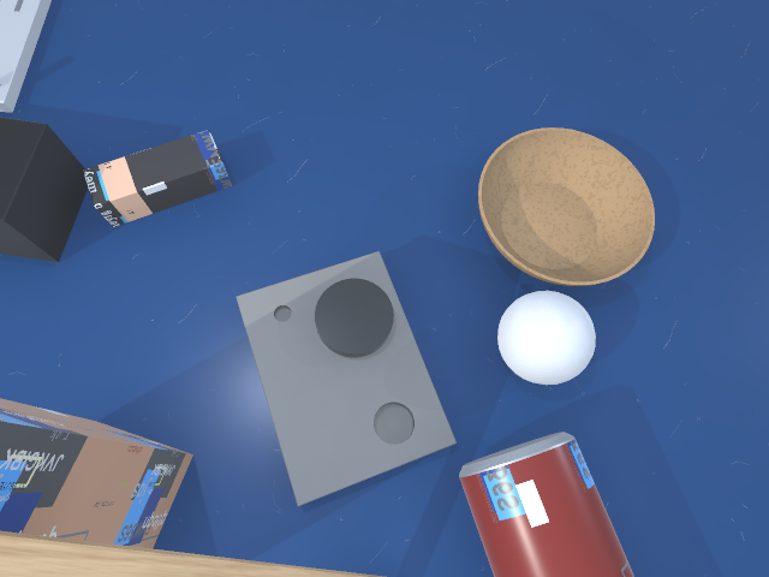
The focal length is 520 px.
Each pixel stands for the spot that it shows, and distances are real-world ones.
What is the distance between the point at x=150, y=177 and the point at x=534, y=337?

25.9 cm

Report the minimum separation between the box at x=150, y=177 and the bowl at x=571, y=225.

17.0 cm

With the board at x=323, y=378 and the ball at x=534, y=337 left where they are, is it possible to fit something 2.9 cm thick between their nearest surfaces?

yes

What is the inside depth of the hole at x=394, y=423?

0.8 cm

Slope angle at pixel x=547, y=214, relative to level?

0°

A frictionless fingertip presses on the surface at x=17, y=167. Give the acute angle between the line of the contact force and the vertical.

1°

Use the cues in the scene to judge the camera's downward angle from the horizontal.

69°

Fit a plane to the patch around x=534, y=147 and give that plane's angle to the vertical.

30°

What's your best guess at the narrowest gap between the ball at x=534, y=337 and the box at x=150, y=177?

20.7 cm

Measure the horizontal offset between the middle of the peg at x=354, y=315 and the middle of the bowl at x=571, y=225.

15.9 cm

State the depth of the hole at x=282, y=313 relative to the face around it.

0.5 cm

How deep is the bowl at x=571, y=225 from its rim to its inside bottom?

3.2 cm

